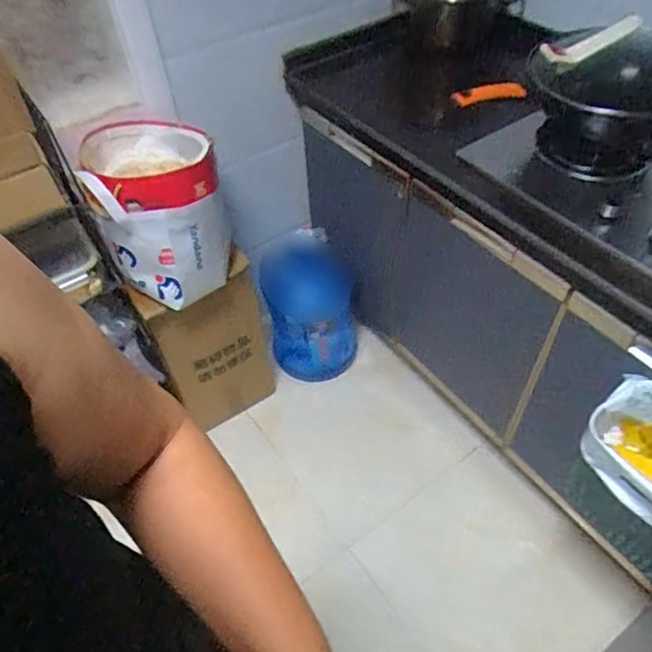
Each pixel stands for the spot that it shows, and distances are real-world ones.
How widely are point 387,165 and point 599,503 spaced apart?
0.838 m

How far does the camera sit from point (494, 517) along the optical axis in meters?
1.299

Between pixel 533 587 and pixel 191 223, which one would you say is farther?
pixel 533 587

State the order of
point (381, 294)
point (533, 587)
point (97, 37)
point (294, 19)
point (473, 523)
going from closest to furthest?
point (294, 19), point (97, 37), point (533, 587), point (473, 523), point (381, 294)

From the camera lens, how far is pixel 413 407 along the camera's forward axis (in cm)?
154.3

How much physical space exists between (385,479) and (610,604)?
558mm

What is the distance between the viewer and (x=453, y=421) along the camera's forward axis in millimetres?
1471

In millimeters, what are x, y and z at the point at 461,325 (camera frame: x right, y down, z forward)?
(310, -1, 1252)

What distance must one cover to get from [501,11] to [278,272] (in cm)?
77.5

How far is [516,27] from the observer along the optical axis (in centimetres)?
114.9

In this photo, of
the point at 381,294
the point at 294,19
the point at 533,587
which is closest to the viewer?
the point at 294,19

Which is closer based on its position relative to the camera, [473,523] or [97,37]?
[97,37]

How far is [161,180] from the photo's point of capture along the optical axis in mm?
950

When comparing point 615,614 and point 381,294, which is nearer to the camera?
point 615,614

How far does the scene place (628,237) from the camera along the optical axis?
88.4 cm

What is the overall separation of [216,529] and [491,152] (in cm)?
92.9

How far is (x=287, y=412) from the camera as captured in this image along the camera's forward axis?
1.566 m

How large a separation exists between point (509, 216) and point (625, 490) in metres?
0.458

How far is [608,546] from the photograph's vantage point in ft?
3.864

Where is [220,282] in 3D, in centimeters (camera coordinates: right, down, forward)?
(-21.3, -8.9, 111.1)

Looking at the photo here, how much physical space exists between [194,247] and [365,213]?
44.6 centimetres

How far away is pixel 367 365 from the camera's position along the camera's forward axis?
1.651 metres

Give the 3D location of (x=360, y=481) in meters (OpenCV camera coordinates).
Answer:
(0.092, 0.411, 1.452)
